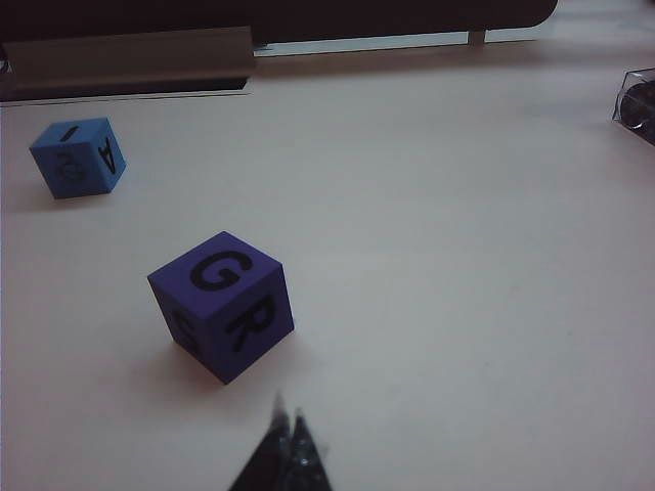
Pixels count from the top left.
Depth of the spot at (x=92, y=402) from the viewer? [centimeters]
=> About 24.3 cm.
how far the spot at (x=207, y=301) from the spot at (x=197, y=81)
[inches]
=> About 20.1 in.
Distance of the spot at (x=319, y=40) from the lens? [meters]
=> About 0.678 m.
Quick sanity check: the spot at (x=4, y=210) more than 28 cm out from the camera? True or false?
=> True.
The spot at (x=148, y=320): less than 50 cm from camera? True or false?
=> True.
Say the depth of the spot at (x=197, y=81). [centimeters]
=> About 64.8 cm.
